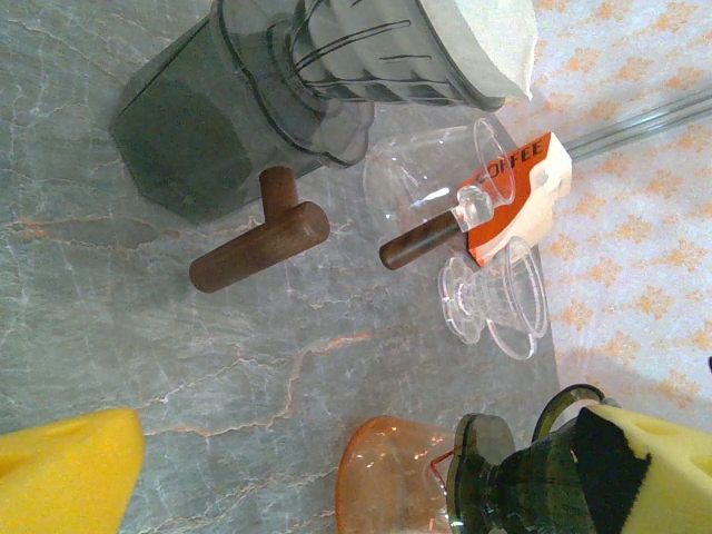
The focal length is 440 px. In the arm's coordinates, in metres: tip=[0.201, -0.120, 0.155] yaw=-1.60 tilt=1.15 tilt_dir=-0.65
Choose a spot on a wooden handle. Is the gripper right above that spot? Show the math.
Wooden handle: pixel (441, 228)
Where the gripper would land: (74, 437)
Offset right in the picture ≈ 0.192 m
Offset up in the picture ≈ 0.148 m
Picture right, in the arm's axes = (cos(yaw), sin(yaw)) = (cos(-1.60), sin(-1.60)) = (-0.029, -1.000)
Picture up, in the arm's axes = (-sin(yaw), cos(yaw)) = (1.000, -0.029)
Move = offset right · picture right + offset up · picture up = 0.192 · (-0.029, -1.000) + 0.148 · (1.000, -0.029) = (0.142, -0.196) m
Target = tip + move = (0.201, -0.120) + (0.142, -0.196) = (0.343, -0.316) m
Distance to move = √(0.142² + (-0.196)²) = 0.242 m
Lined up (within 0.02 m)? 0.242 ≥ 0.02, so no
